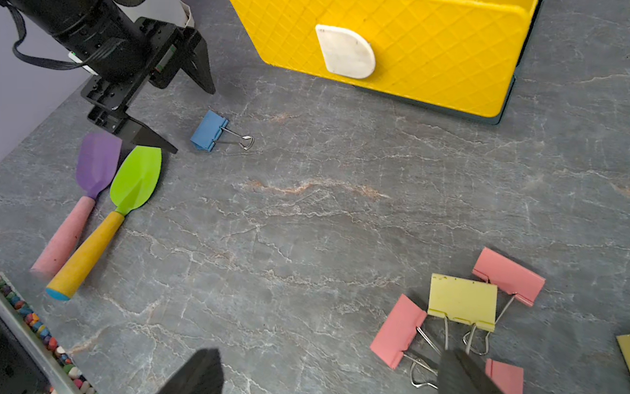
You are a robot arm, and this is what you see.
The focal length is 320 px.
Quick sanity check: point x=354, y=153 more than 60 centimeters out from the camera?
No
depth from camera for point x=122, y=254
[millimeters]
394 millimeters
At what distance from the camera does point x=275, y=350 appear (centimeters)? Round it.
30 centimeters
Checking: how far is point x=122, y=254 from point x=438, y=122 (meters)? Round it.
0.40 meters
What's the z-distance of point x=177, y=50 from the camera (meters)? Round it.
0.31 meters
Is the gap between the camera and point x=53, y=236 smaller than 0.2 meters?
No
